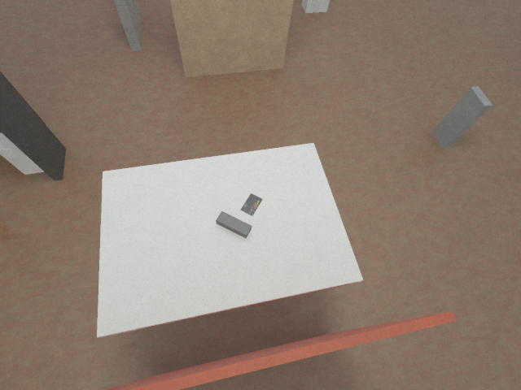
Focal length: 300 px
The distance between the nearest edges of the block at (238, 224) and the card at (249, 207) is 1.9 inches.
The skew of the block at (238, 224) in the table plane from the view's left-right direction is 27 deg.
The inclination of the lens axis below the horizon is 62 deg.
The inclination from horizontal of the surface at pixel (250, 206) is 0 deg.
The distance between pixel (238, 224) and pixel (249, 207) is 4.0 inches.
